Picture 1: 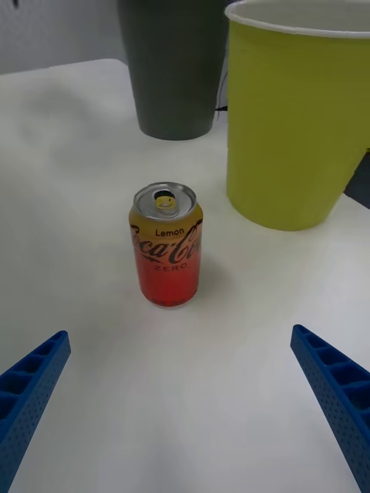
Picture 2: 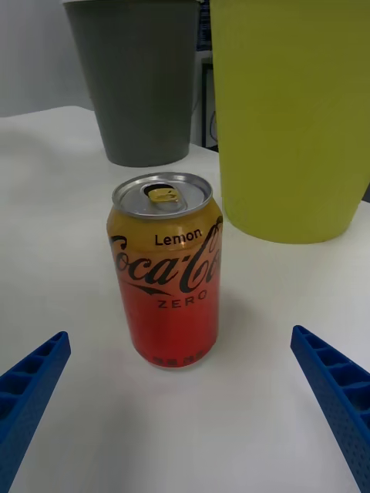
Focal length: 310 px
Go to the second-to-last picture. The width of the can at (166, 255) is 62 mm.
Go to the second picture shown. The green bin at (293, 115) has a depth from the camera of 252 mm.
